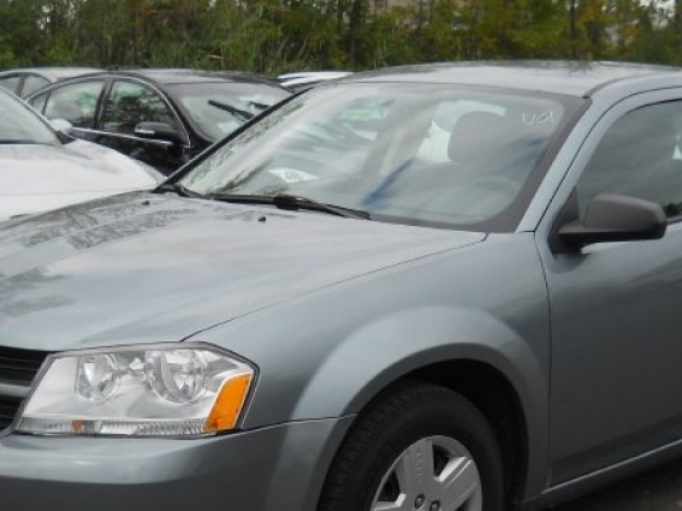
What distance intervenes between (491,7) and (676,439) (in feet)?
77.6

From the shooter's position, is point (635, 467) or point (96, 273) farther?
point (635, 467)

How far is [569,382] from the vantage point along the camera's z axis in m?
3.70

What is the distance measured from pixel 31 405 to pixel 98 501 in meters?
0.30

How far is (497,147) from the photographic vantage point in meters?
4.04

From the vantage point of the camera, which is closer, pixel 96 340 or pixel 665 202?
pixel 96 340

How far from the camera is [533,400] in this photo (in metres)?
3.59

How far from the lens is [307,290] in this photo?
3.19 meters

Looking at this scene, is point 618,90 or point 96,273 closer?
point 96,273

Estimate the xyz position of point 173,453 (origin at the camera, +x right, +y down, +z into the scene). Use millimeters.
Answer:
(-378, 449, 2846)

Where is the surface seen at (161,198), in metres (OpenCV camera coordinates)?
(-0.62, -0.19, 4.38)

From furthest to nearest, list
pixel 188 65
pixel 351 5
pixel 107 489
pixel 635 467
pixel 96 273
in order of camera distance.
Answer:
pixel 351 5 → pixel 188 65 → pixel 635 467 → pixel 96 273 → pixel 107 489

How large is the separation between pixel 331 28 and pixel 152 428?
906 inches

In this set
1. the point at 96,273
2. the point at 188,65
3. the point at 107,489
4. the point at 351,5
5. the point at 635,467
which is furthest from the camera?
the point at 351,5

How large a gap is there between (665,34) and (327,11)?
10061 millimetres

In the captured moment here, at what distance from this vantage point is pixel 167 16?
75.5 ft

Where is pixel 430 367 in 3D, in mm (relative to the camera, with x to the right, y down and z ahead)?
(240, 301, 3384)

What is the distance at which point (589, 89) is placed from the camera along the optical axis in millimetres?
4227

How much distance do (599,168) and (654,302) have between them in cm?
46

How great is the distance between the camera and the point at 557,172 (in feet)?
12.7

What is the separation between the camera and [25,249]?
3701 millimetres

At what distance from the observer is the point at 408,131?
4.22 m

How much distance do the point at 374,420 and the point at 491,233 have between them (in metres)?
0.79
